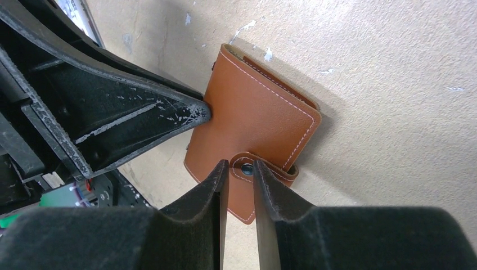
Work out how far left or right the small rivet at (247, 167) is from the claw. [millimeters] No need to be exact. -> 5mm right
